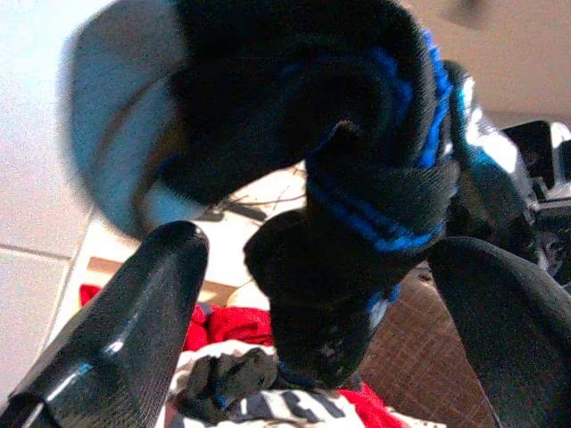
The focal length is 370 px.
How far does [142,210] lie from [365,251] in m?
0.060

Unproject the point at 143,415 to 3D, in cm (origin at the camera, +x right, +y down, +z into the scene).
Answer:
(-2.7, 3.6, 6.7)

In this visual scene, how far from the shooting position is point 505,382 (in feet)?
0.242

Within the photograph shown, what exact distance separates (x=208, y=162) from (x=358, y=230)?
0.129 feet

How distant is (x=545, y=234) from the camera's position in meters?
0.138

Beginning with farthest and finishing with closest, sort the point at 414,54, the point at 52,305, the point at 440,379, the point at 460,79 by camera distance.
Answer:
the point at 440,379 → the point at 52,305 → the point at 460,79 → the point at 414,54

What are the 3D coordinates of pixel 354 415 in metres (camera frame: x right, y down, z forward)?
(0.078, 0.230, 0.426)

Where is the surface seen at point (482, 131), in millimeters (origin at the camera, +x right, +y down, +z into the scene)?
(60, -27, 110)

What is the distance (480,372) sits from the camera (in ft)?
0.271

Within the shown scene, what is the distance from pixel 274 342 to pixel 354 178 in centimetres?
7.6

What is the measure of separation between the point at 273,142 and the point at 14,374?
0.328 m

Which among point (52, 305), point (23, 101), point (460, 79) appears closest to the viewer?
point (460, 79)

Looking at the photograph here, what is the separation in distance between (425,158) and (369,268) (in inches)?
1.21

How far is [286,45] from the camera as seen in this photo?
75 mm

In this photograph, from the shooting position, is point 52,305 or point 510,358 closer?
point 510,358

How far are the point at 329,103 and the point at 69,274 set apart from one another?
283mm

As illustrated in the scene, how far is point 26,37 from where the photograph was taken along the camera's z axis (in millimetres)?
220

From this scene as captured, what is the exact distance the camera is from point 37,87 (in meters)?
0.231

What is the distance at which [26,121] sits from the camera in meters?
0.234

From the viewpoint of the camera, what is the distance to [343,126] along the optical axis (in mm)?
77

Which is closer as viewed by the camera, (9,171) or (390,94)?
(390,94)

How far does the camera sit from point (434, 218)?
8.8cm
